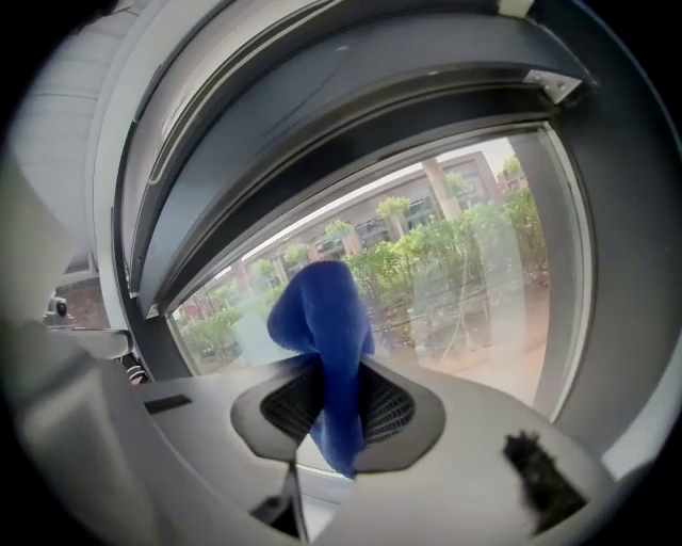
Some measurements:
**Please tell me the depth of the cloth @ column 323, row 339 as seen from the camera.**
Roughly 0.092 m.

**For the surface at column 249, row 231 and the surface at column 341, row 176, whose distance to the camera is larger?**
The surface at column 249, row 231.

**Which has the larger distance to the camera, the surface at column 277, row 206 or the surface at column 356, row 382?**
The surface at column 277, row 206.

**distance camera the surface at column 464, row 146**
Roughly 0.102 m.

